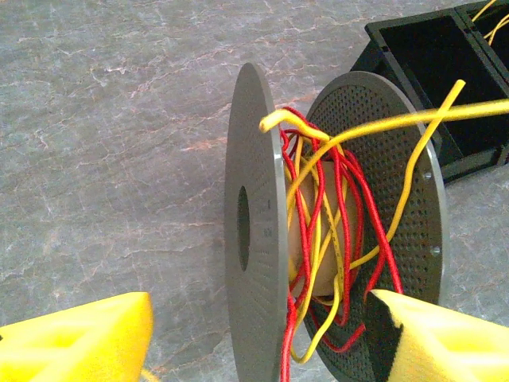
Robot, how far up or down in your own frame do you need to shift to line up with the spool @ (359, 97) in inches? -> 1.7 up
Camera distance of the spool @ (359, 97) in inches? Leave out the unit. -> 6.9
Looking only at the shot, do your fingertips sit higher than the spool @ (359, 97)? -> no
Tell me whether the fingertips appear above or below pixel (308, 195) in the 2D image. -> below
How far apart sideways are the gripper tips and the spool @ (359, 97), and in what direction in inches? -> 2.3 right
